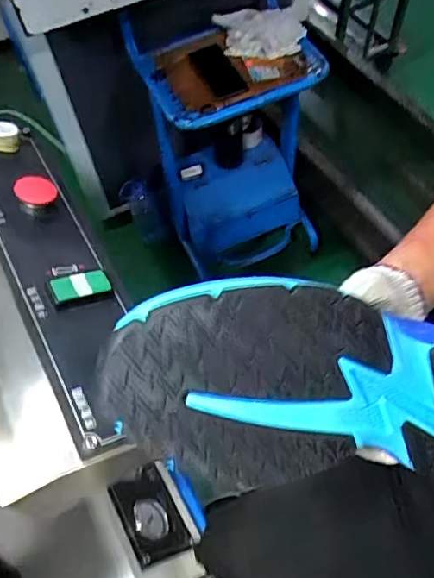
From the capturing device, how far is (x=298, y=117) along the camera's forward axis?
4.659 feet

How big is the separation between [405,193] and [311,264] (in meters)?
0.357

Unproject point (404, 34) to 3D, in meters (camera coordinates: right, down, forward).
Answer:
(0.677, -0.918, 1.876)

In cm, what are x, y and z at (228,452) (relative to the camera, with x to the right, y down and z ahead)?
(0.5, 7.1, 22.3)

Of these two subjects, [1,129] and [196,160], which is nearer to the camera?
[1,129]

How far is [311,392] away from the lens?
0.740 ft

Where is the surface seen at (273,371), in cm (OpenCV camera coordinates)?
(2.4, 3.5, 21.5)

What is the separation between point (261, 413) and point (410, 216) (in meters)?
1.504

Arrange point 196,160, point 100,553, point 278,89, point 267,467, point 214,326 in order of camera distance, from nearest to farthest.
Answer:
point 214,326
point 267,467
point 100,553
point 278,89
point 196,160

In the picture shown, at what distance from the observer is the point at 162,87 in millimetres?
1189

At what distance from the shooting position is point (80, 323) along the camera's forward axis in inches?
17.96

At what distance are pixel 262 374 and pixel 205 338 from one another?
2.9cm

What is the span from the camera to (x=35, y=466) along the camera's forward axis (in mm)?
375

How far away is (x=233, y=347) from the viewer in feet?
0.693

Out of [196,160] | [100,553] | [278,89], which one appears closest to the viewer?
[100,553]

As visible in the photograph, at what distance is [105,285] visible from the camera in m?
0.479

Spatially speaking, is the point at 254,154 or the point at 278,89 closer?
the point at 278,89

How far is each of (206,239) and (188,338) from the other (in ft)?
4.395

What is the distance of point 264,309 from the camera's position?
0.683 ft

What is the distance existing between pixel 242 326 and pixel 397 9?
1.946 m

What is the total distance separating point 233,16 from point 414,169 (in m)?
0.732

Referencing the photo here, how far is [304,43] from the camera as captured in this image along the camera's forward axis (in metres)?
1.122
